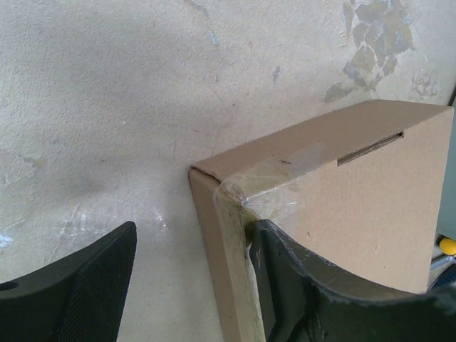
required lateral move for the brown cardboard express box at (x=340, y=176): right
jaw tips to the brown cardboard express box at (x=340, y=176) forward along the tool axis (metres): 0.031
